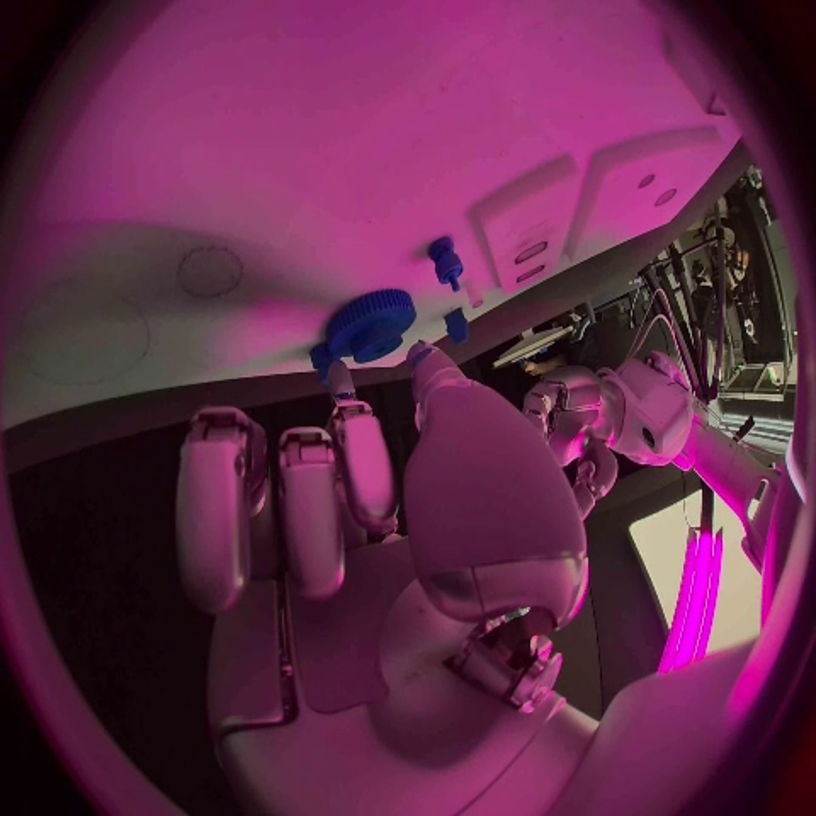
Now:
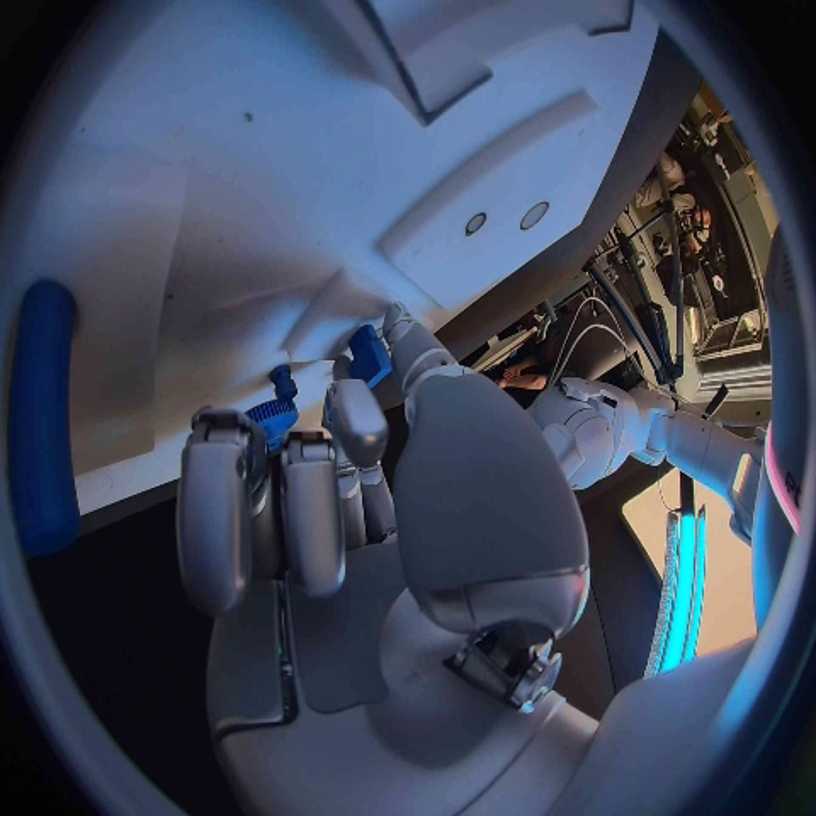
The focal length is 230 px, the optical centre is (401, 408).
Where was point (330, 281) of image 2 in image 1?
[559, 161]
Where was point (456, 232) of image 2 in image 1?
[635, 180]
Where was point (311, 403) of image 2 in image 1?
hidden
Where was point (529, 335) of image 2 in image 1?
[563, 334]
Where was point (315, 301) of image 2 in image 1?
[538, 172]
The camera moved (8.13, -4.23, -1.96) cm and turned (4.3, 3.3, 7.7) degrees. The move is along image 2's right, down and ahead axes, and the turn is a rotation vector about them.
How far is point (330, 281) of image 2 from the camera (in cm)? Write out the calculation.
In image 1: (559, 161)
Lens distortion: too large to triangulate
Estimated depth ≈ 9.0 cm
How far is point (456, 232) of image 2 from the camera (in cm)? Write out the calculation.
In image 1: (635, 180)
Lens distortion: too large to triangulate
Estimated depth ≈ 9.3 cm
